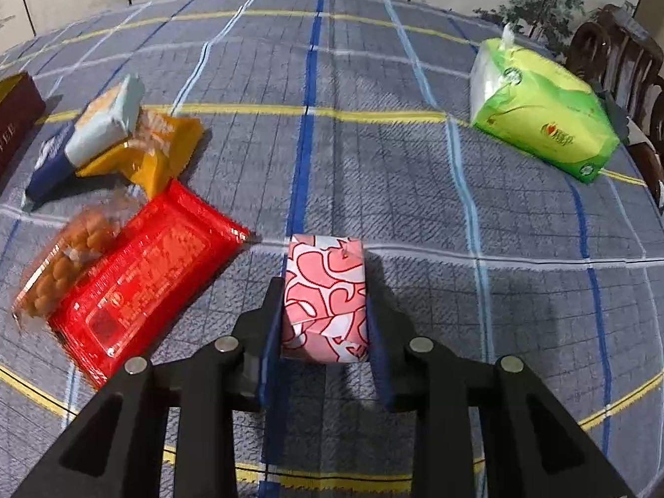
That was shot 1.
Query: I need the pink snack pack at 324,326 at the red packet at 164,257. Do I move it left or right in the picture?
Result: Left
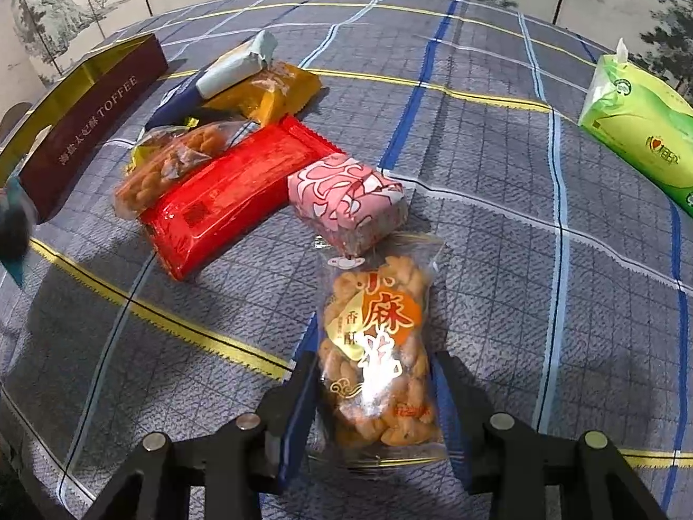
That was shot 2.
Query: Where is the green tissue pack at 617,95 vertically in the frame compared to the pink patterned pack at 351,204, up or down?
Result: Up
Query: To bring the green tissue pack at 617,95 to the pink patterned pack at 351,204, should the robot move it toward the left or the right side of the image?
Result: Left
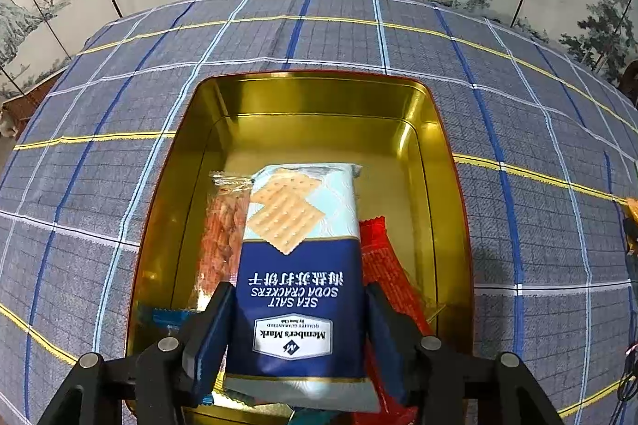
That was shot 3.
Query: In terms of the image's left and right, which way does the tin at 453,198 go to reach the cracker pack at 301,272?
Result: Left
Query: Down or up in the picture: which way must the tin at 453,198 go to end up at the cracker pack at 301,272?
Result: Down
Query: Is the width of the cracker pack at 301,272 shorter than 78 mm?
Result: Yes
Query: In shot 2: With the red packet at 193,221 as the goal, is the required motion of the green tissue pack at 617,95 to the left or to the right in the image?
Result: Left
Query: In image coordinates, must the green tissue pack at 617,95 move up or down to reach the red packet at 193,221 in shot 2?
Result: Down
